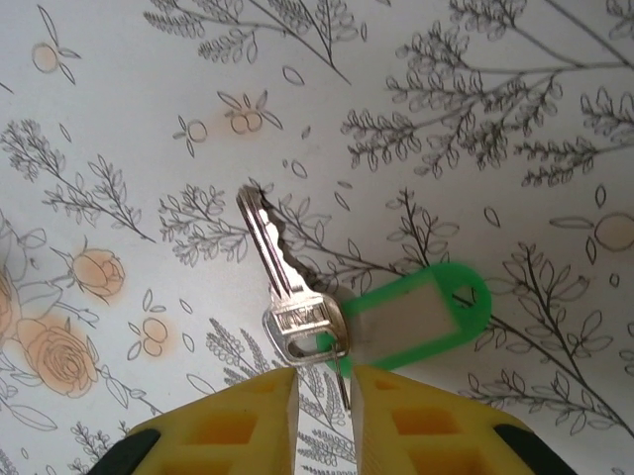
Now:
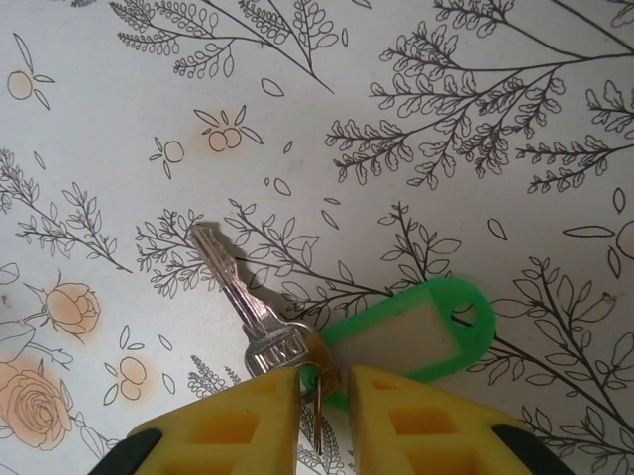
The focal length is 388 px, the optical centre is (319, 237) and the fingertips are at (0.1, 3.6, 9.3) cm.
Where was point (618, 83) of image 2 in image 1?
[610, 91]
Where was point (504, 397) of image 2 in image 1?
[487, 362]
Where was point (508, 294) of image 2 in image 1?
[497, 274]
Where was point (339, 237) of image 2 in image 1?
[349, 218]
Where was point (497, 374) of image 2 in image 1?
[482, 342]
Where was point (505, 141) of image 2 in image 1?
[505, 138]
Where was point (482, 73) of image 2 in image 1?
[489, 74]
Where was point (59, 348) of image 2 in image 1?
[86, 308]
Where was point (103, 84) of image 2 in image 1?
[129, 62]
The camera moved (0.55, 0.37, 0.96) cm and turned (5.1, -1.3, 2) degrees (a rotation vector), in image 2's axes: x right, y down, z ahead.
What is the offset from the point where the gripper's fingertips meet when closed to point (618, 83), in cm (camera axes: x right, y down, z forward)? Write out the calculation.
In image 1: (610, 91)
Lens distortion: small
Without the rotation = (610, 91) rotated by (-5.1, 1.3, -2) degrees = (610, 117)
Shift in y = 117 − 83 = 34 px
Pixels from centre = 117 − 237 = -120 px
Depth = (focal length × move down − pixels from centre × move ahead) / shift = (388 × 0.37 − (-120) × 0.96) / 34 = (143.56 − (-115.2)) / 34 = 258.76 / 34 = 7.6 cm
Right of the camera = (x − centre x) × depth / focal length = (618 − 319) × 7.6 / 388 = 5.9 cm
Down from the camera = (y − centre y) × depth / focal length = (83 − 237) × 7.6 / 388 = -3.0 cm
Offset = (right, down, depth) − fingertips = (5.9, -3.0, 7.6) − (0.1, 3.6, 9.3) = (5.8, -6.6, -1.7) cm
Would closing now pinch that exact spot? no
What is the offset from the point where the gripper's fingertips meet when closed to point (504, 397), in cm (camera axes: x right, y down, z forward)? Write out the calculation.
In image 1: (487, 362)
Lens distortion: small
Without the rotation = (487, 362) rotated by (-5.1, 1.3, -2) degrees = (508, 396)
Shift in x = 508 − 504 = 4 px, too small to triangulate
Depth by eye ≈ 8.9 cm
Right of the camera = (x − centre x) × depth / focal length = (504 − 319) × 8.9 / 388 = 4.2 cm
Down from the camera = (y − centre y) × depth / focal length = (397 − 237) × 8.9 / 388 = 3.7 cm
Offset = (right, down, depth) − fingertips = (4.2, 3.7, 8.9) − (0.1, 3.6, 9.3) = (4.1, 0.1, -0.4) cm
Would closing now pinch that exact spot? maybe
